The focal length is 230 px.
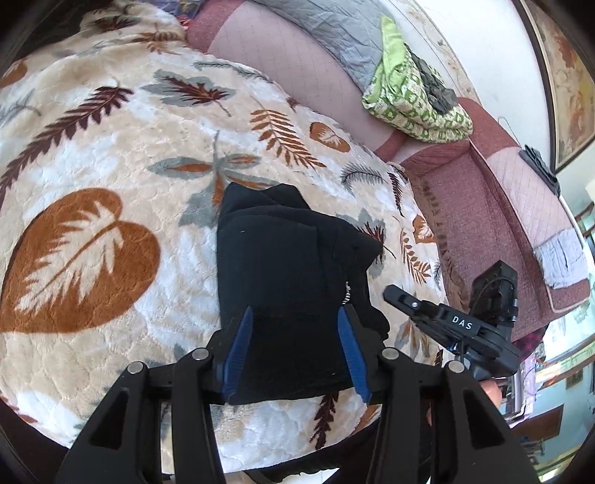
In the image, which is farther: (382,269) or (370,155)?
(370,155)

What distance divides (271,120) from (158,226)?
297 millimetres

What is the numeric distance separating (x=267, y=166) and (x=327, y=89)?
0.42m

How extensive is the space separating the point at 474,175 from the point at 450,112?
10.54 inches

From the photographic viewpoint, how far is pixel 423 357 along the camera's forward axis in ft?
1.13

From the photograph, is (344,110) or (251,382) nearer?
(251,382)

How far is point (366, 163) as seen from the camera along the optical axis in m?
0.56

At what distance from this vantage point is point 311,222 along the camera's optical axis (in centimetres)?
19.9

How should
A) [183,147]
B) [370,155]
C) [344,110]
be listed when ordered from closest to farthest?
[183,147], [344,110], [370,155]

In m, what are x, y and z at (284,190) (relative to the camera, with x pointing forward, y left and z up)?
(0.257, 0.014, 0.067)

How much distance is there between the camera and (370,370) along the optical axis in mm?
71

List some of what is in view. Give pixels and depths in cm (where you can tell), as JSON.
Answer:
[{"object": "grey quilt", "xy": [327, 41]}, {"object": "leaf-patterned blanket", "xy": [112, 156], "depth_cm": 15.4}, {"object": "black pants", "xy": [283, 283], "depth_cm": 16.1}, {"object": "green patterned cushion", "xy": [413, 97], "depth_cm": 45.4}, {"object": "maroon sofa", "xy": [502, 209]}]

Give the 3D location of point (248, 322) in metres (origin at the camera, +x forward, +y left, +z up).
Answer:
(0.109, 0.024, -0.036)

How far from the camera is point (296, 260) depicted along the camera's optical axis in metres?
0.17

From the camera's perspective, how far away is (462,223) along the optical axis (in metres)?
0.65

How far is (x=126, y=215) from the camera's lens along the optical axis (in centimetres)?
15.0

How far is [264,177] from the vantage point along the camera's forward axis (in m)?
0.29

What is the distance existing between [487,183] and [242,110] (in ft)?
2.75
